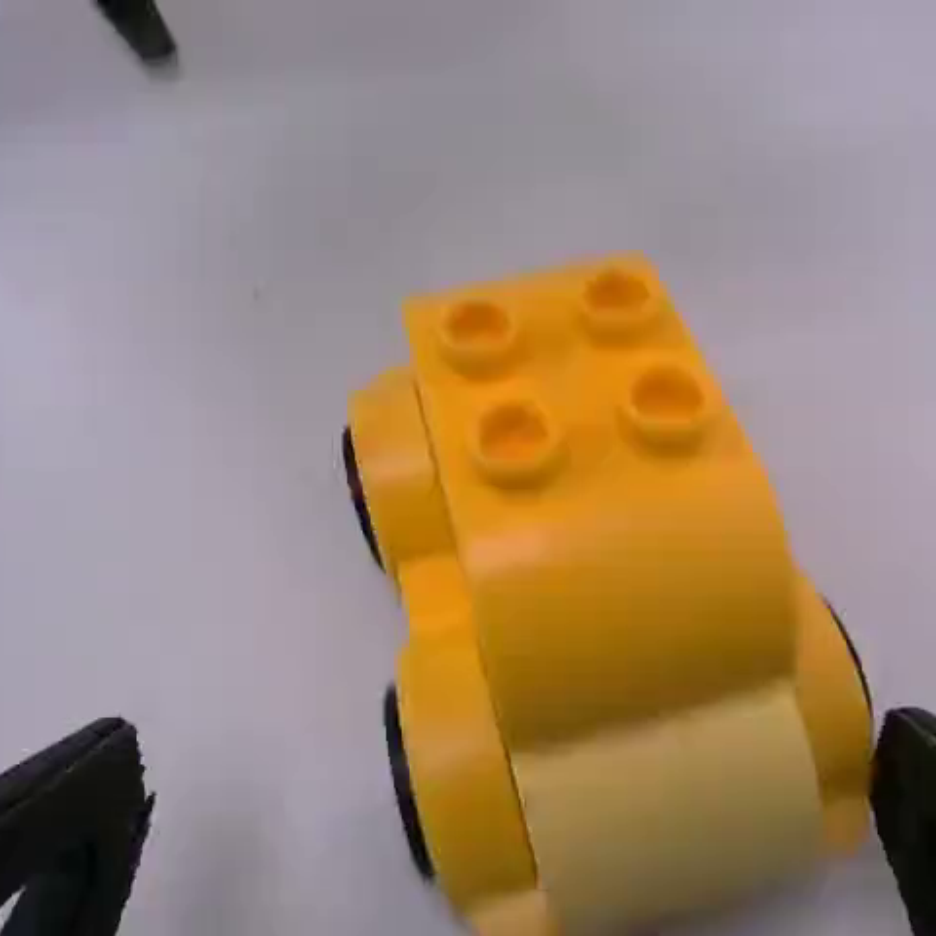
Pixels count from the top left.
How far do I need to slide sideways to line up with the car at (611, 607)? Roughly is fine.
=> Right: 1 cm
